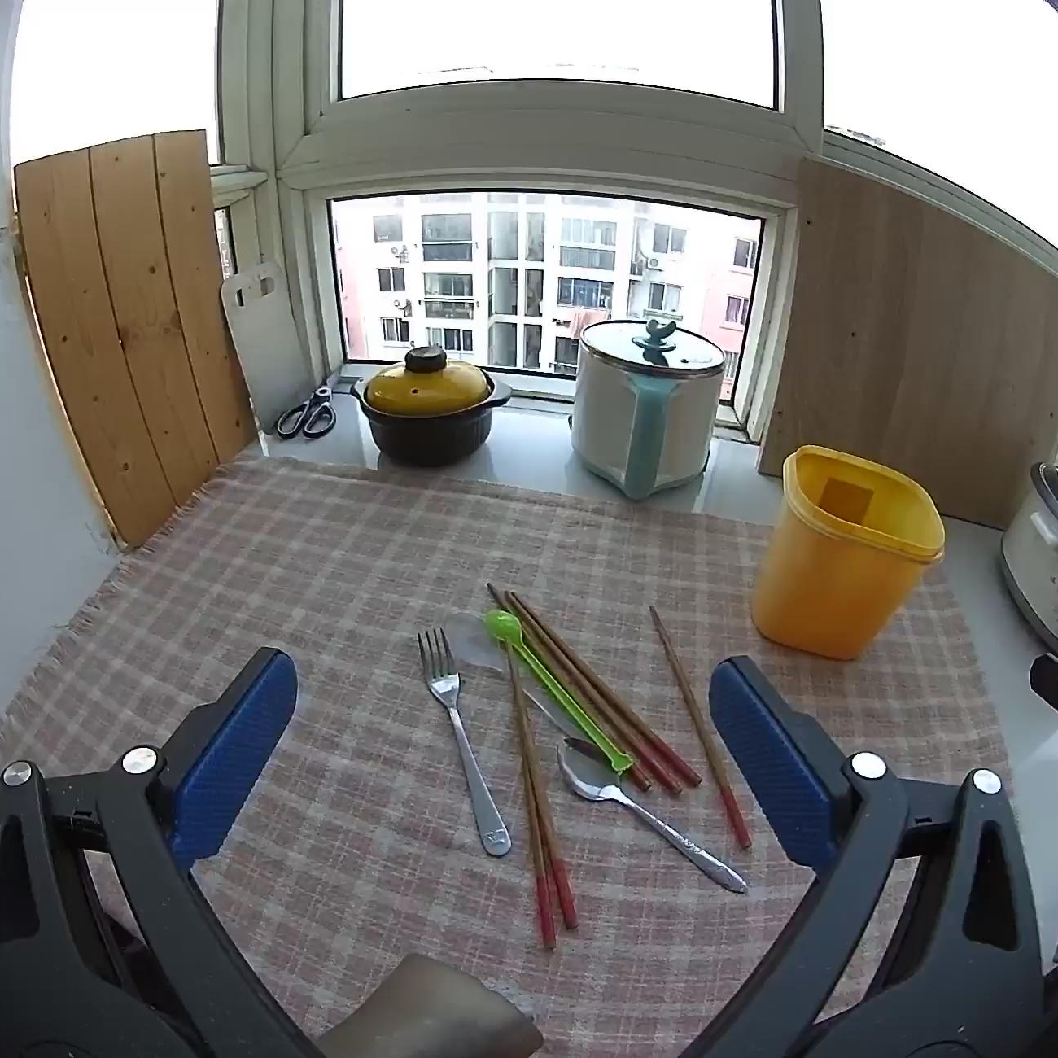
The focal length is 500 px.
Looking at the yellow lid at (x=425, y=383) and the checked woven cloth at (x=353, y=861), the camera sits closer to the checked woven cloth.
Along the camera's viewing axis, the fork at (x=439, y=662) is 37.2 cm out.
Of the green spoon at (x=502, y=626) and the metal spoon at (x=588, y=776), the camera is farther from the green spoon.
